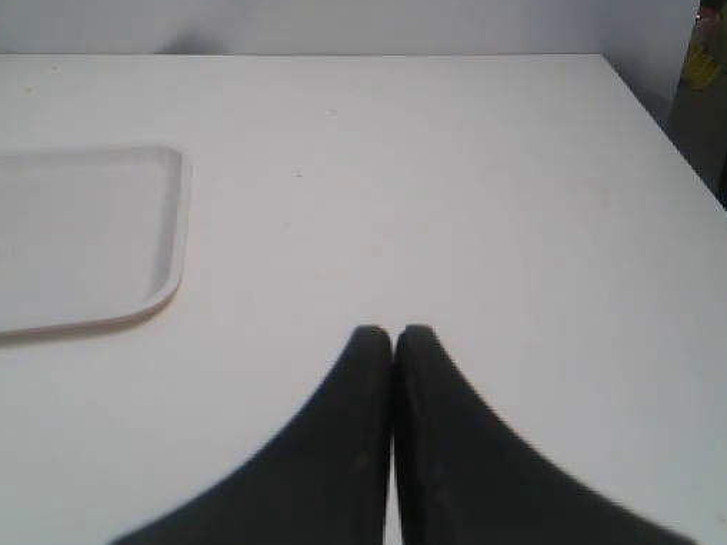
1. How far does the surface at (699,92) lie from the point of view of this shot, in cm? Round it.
approximately 262 cm
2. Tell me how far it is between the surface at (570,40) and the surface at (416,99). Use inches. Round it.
approximately 8 in
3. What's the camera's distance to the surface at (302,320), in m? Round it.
approximately 0.40 m
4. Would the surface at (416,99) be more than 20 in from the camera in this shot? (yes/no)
yes
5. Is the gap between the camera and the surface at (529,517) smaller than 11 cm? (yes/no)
yes
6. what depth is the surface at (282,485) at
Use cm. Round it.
approximately 7 cm
